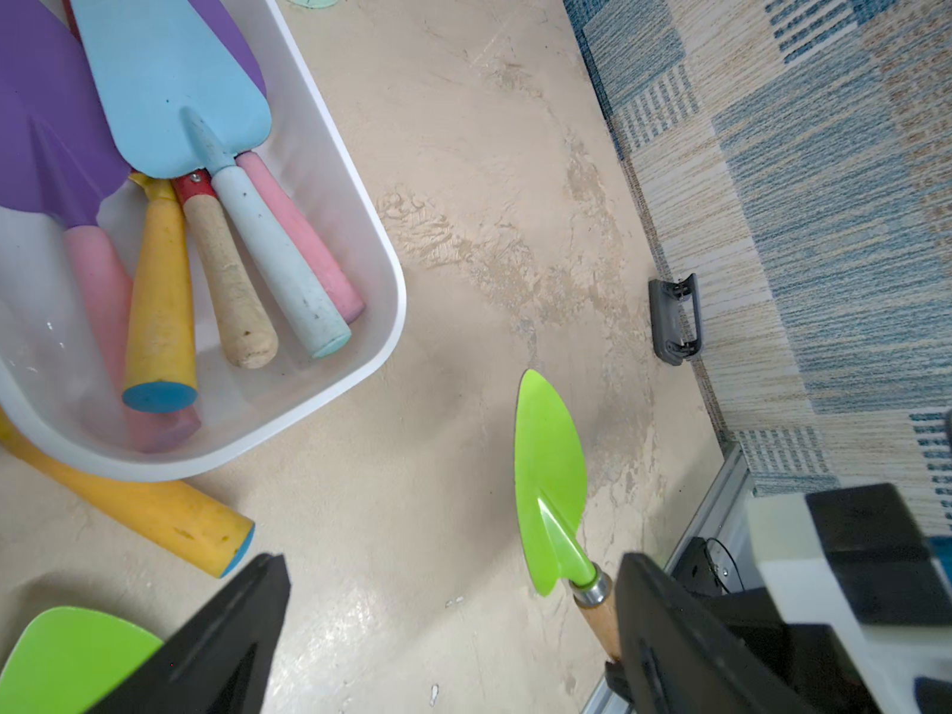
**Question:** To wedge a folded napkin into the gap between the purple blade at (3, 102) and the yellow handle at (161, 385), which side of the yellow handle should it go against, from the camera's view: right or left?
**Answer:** left

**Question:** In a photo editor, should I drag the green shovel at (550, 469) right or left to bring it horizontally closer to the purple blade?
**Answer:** left

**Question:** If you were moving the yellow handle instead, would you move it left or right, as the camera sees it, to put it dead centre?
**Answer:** right

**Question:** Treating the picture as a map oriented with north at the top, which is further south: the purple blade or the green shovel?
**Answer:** the green shovel

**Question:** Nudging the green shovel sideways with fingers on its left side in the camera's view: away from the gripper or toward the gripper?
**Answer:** away from the gripper

